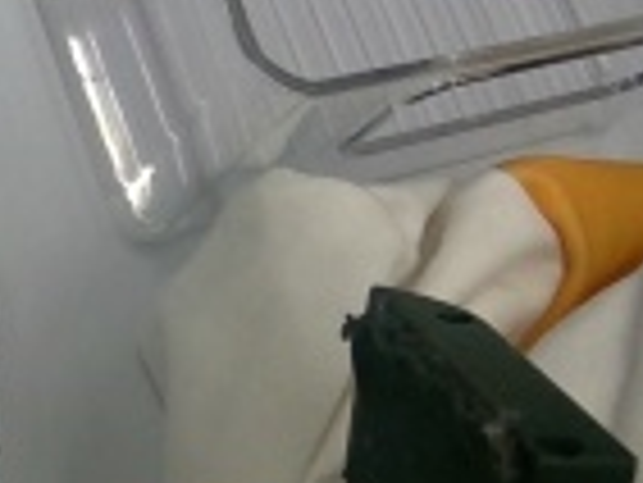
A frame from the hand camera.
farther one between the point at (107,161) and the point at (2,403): The point at (107,161).
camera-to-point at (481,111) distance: 281 mm.
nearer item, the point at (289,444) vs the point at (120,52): The point at (289,444).
